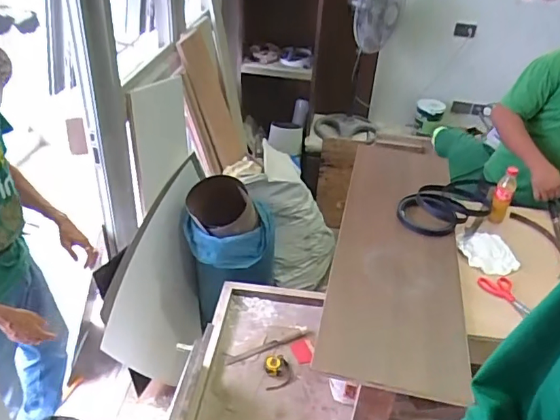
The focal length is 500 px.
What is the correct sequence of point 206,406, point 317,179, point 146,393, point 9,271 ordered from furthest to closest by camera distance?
1. point 317,179
2. point 146,393
3. point 206,406
4. point 9,271

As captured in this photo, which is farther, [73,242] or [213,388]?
[213,388]

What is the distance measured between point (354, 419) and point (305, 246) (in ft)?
3.65

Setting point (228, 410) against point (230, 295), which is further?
point (230, 295)

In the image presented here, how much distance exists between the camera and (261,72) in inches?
105.26

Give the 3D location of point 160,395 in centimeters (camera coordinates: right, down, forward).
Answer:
(-46.0, 71.7, 196.6)

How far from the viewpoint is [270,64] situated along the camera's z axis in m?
2.87

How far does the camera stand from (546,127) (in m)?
1.72

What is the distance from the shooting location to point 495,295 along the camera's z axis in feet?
4.21

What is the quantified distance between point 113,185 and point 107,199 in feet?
0.21

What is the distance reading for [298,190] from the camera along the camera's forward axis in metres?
2.41

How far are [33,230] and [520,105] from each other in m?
1.95

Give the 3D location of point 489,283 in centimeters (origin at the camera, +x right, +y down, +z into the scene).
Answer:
(57.2, 20.1, 133.3)

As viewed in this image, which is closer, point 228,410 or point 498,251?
point 498,251

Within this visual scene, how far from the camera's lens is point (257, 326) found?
1863 millimetres

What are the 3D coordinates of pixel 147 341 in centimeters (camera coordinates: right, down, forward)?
(-50.3, 50.0, 193.2)

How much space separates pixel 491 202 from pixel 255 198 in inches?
38.93

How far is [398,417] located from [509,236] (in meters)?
0.65

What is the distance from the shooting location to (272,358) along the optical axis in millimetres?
1701

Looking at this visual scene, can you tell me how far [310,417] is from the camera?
1.58 meters

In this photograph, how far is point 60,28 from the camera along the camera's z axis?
1.33m

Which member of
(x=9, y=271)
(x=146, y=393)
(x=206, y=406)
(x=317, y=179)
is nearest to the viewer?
(x=9, y=271)

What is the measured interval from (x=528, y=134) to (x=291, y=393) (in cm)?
125.0
